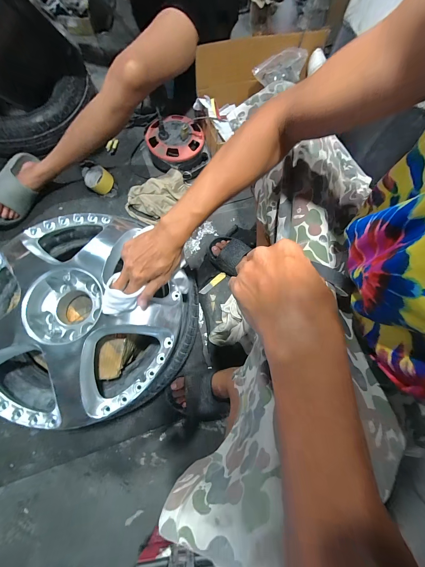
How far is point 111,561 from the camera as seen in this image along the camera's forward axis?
0.545m

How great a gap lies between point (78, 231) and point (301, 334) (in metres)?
0.640

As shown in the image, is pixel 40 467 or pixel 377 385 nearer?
pixel 377 385

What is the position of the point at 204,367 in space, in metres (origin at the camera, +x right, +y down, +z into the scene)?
(-0.024, 0.242, 0.668)

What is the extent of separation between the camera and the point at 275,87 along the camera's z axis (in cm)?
44.6

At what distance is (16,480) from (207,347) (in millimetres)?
575

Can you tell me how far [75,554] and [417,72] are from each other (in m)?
1.011

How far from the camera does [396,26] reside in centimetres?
19.0

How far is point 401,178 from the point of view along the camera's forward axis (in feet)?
0.837

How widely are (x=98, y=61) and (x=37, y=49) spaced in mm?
517

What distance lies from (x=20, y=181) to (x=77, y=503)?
92.2 cm

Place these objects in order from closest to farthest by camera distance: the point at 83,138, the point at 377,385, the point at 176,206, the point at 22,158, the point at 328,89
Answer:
1. the point at 328,89
2. the point at 377,385
3. the point at 176,206
4. the point at 83,138
5. the point at 22,158

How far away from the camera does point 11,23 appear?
63.0cm

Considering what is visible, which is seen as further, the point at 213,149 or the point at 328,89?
the point at 213,149

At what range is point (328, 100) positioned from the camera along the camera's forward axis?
0.840 ft

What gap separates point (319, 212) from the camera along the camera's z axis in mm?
384

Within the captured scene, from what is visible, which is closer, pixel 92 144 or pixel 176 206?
pixel 176 206

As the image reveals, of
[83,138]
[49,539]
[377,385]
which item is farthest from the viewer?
[83,138]

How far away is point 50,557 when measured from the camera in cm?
54.0

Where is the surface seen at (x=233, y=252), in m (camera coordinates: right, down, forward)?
(0.065, -0.095, 0.719)

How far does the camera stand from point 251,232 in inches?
30.80

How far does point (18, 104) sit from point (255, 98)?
0.792 m

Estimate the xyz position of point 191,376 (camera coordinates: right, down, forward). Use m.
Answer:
(-0.055, 0.244, 0.610)
